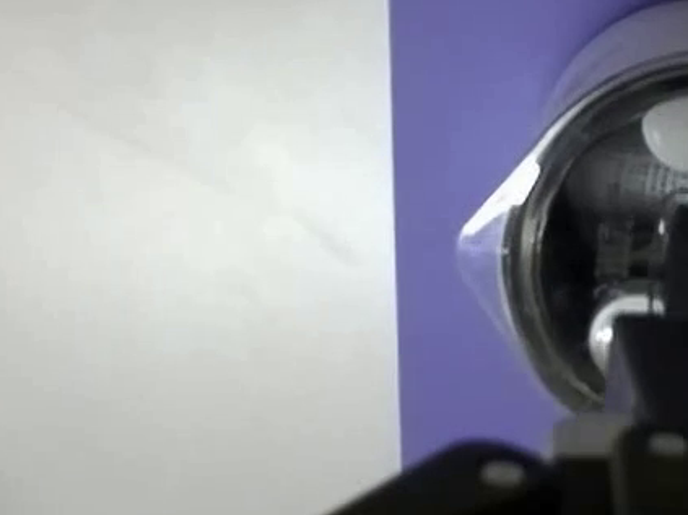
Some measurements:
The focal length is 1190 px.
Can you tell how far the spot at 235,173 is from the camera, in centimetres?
34.9 cm
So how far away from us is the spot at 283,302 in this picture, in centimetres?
35.7 cm
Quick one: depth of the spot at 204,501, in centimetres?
38.5 cm
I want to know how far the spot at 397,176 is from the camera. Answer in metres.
0.337 m
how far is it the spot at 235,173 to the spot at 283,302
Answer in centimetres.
4.1 cm
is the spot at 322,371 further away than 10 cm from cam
yes
